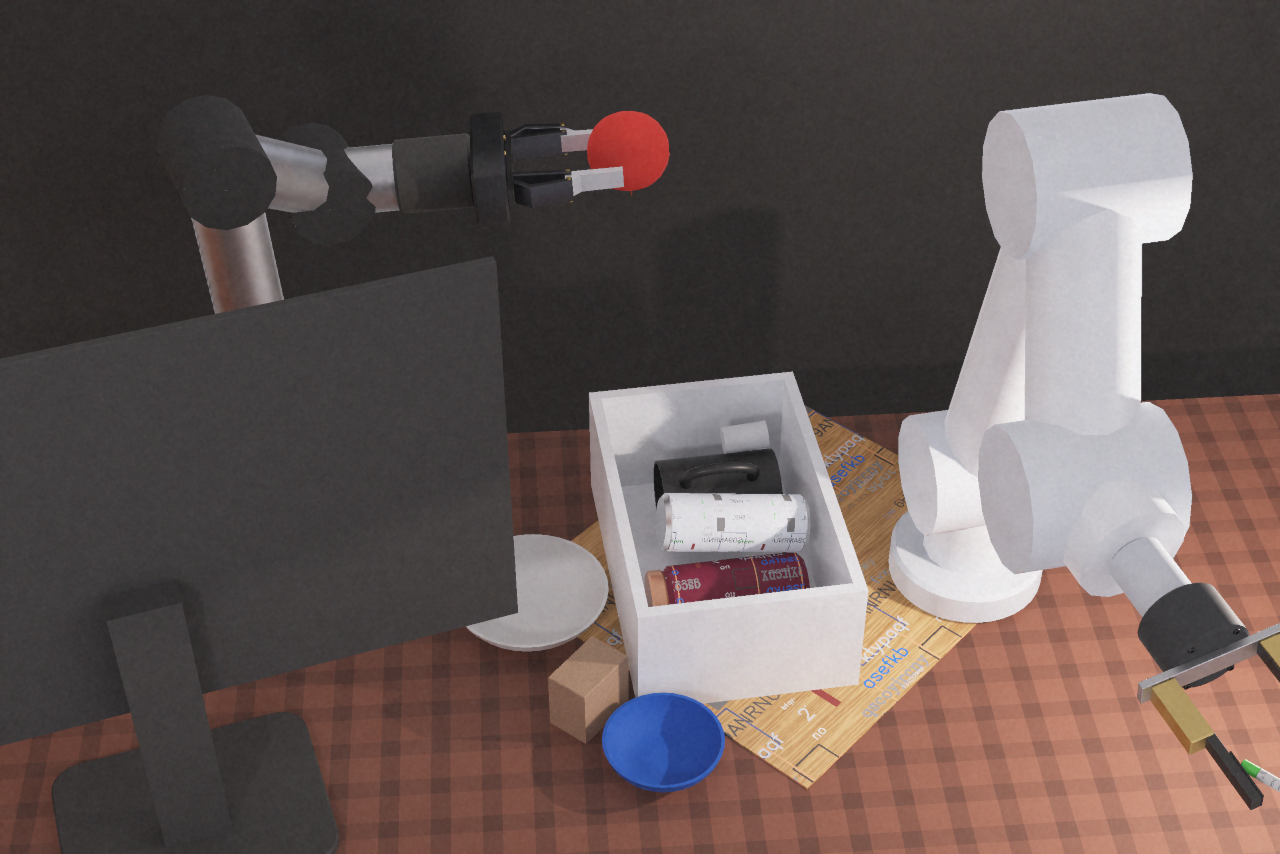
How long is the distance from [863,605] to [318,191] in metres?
0.606

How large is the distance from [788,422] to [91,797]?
0.725 metres

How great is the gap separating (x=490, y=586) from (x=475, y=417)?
18.1cm

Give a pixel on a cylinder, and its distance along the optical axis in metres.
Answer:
(744,437), 1.860 metres

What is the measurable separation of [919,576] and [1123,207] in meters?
0.506

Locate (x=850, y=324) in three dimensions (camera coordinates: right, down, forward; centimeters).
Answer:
(25.9, -12.6, 239.8)

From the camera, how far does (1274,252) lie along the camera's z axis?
2374 mm

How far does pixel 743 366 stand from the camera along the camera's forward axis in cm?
242.9

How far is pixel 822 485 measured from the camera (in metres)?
1.772

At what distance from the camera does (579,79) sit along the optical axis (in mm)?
2144

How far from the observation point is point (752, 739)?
67.04 inches

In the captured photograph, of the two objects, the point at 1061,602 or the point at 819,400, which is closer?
the point at 1061,602

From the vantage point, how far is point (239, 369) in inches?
53.62

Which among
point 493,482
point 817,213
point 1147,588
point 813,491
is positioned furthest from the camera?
point 817,213

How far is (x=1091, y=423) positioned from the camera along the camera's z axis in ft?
4.543

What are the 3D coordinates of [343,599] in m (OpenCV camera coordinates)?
(-0.233, 0.136, 1.536)

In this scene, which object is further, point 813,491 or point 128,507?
point 813,491

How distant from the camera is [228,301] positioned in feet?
5.575
